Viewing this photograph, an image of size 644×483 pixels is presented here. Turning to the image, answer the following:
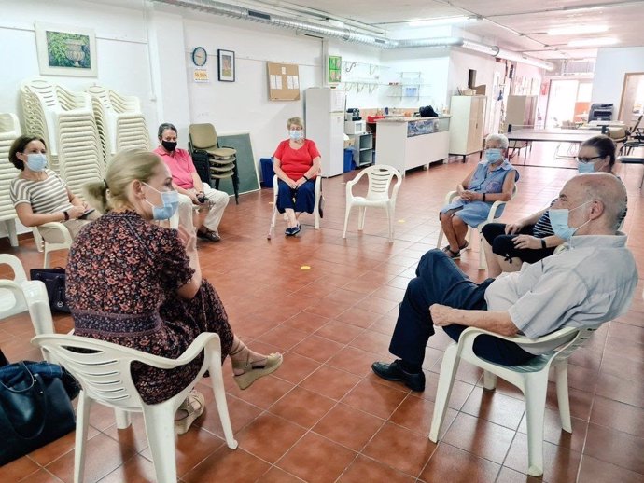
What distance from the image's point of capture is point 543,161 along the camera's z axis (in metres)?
10.6

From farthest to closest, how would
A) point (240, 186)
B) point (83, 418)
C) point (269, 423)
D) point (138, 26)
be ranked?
point (240, 186)
point (138, 26)
point (269, 423)
point (83, 418)

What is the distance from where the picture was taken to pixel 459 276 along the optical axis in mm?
2094

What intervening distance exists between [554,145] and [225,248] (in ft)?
40.1

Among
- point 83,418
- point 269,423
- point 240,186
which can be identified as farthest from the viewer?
point 240,186

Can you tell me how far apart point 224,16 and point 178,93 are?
1.36 metres

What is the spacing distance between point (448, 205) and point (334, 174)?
4.56m

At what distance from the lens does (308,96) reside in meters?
8.15

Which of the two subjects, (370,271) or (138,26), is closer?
(370,271)

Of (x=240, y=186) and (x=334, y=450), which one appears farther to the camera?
(x=240, y=186)

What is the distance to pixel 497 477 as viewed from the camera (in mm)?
1761

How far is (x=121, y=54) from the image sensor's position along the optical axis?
17.9 feet

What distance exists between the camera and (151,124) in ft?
19.5

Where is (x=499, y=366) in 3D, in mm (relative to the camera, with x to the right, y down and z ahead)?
(691, 488, 1813)

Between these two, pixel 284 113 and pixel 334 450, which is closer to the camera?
pixel 334 450

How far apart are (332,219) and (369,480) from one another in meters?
3.99

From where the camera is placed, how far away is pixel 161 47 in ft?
18.7

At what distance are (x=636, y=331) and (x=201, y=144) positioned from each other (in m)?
5.21

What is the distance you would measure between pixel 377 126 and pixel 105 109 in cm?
511

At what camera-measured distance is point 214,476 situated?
178 cm

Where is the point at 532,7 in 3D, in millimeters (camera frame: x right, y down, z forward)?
(3473, -3858, 7699)

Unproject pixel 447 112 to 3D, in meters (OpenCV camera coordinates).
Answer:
(2.79, -2.87, 10.37)

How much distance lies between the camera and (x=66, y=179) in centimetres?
463
